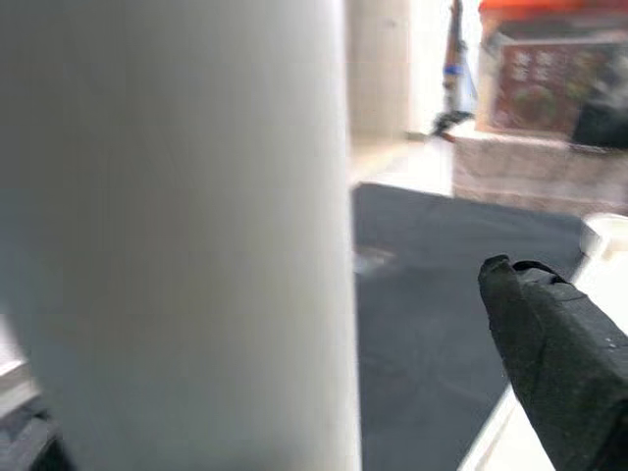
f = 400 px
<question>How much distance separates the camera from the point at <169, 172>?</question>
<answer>3.7 centimetres</answer>
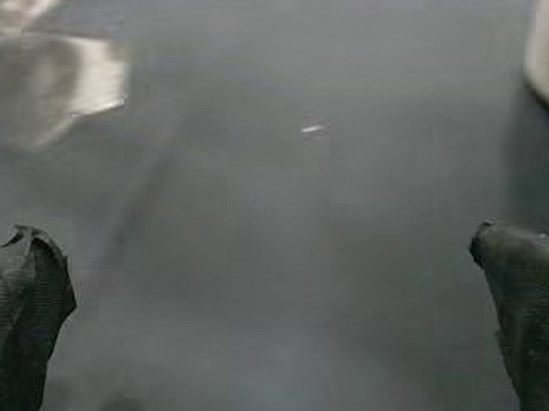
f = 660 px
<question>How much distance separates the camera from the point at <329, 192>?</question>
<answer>17.1 centimetres</answer>
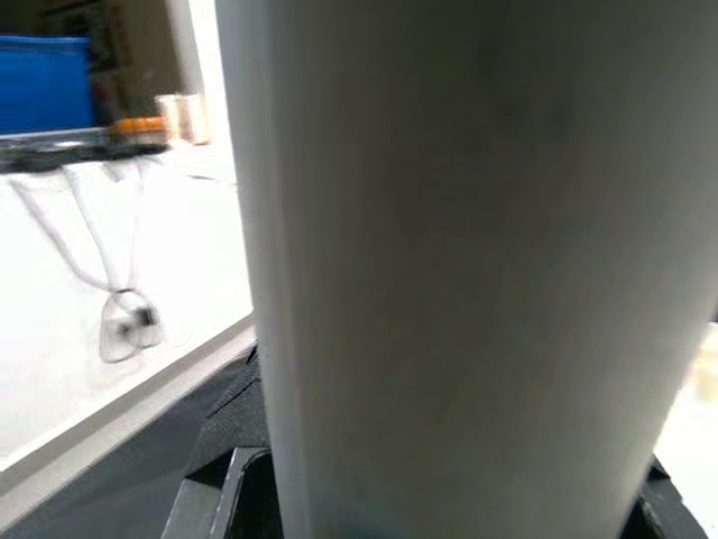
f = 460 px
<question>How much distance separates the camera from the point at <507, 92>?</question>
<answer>3.8 centimetres</answer>
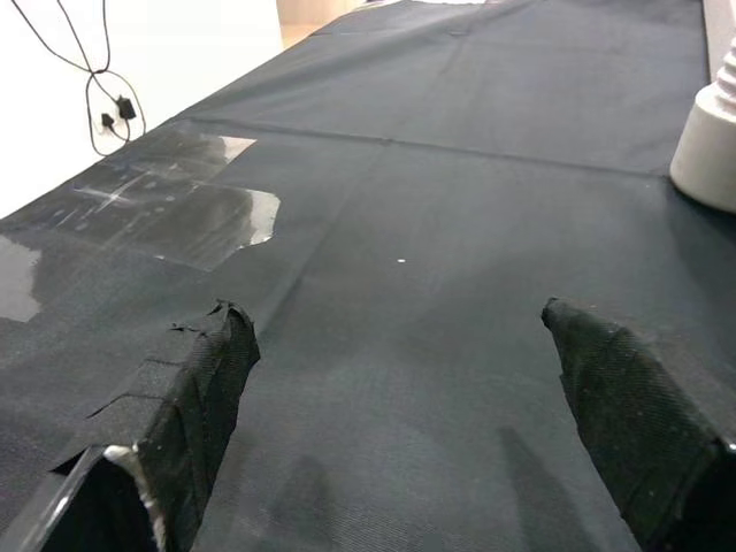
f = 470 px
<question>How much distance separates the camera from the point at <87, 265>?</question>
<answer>21.4 centimetres</answer>
